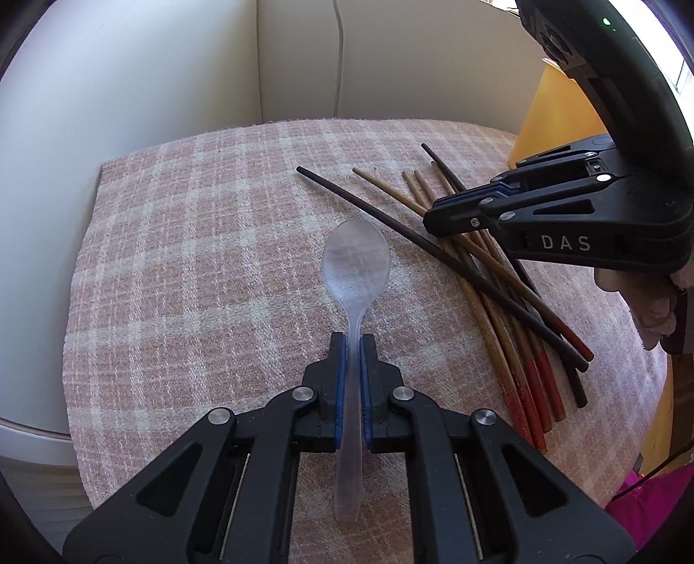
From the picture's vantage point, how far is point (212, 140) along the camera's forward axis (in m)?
0.198

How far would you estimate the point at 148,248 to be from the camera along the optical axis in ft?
0.459

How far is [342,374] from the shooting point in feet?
0.298

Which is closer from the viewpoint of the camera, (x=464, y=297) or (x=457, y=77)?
(x=464, y=297)

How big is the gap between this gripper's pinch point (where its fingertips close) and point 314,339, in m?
0.016

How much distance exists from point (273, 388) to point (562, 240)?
140 mm

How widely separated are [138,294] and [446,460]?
0.169 meters

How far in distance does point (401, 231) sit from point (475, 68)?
1.179ft

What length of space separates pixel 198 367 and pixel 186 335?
19 millimetres

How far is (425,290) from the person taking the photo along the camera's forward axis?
0.156 m

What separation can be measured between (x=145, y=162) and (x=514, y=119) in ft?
1.773

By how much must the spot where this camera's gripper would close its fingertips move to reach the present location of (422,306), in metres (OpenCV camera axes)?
(0.044, -0.017, 0.020)

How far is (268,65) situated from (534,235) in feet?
1.683

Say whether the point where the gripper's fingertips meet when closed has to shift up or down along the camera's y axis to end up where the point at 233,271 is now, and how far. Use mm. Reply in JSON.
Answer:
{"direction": "up", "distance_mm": 37}

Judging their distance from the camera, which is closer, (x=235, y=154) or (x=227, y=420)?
(x=227, y=420)

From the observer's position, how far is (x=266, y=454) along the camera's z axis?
49 millimetres

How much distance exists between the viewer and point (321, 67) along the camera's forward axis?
354mm

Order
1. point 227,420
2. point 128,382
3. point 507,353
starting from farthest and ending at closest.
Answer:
point 507,353 > point 128,382 > point 227,420

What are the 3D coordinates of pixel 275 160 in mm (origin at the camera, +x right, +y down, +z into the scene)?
(-57, -91, 194)

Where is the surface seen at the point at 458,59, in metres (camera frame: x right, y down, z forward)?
(0.174, -0.335, 0.287)

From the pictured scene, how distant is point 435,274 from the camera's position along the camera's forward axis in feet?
0.535

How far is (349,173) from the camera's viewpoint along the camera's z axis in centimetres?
20.1

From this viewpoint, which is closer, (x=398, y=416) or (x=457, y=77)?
(x=398, y=416)

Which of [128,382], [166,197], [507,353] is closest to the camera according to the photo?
[128,382]

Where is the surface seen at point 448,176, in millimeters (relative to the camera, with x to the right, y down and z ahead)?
(91, -88, 216)

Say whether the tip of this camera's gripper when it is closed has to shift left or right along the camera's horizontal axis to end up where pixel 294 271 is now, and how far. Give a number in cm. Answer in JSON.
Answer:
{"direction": "left", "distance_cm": 2.9}

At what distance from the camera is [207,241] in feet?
0.489
